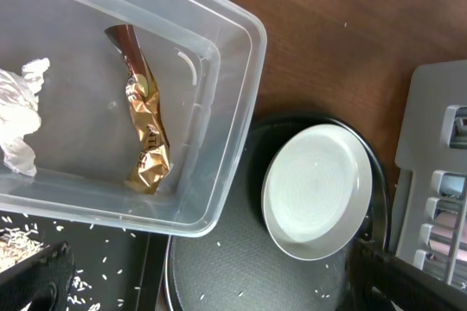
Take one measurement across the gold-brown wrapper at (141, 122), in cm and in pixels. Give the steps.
Physical size ≈ 15.8 cm
Opposite edges: (128, 25), (151, 193)
Size in pixels = √((151 - 128)² + (193 - 25)²) = 170 px
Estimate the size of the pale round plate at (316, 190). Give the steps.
Physical size ≈ 18.8 cm
Opposite edges: (316, 125), (316, 259)
Size in pixels = 259 - 125 = 134 px
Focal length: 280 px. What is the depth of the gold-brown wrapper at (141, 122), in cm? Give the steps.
Distance = focal length × physical size / size in pixels = 280 × 15.8 / 170 = 26.0 cm
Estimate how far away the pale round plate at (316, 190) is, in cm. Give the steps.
Distance = focal length × physical size / size in pixels = 280 × 18.8 / 134 = 39.3 cm
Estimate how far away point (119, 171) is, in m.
0.29
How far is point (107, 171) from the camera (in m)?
0.29
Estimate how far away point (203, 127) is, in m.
0.31
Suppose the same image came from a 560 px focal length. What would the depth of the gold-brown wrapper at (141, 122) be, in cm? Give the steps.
Distance = focal length × physical size / size in pixels = 560 × 15.8 / 170 = 52.0 cm
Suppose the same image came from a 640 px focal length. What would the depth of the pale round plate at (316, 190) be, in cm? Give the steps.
Distance = focal length × physical size / size in pixels = 640 × 18.8 / 134 = 89.8 cm
